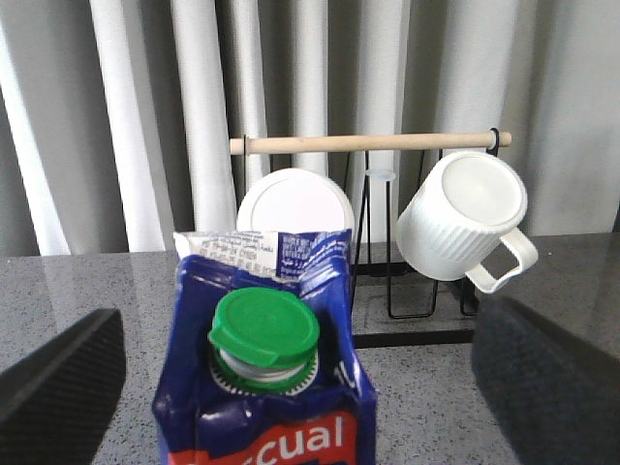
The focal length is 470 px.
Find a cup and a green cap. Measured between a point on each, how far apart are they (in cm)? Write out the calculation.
Cup: pixel (468, 207), depth ~ 35.4 cm
Green cap: pixel (263, 325), depth ~ 13.2 cm
Offset across the image ~ 13.4 cm
Depth offset = 35.4 - 13.2 = 22.2 cm
Straight-line distance = sqrt(offset across the image**2 + depth offset**2) = sqrt(13.4**2 + 22.2**2) = 25.9 cm
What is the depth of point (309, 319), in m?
0.138
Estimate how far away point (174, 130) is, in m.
0.556
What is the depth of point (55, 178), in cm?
53.8
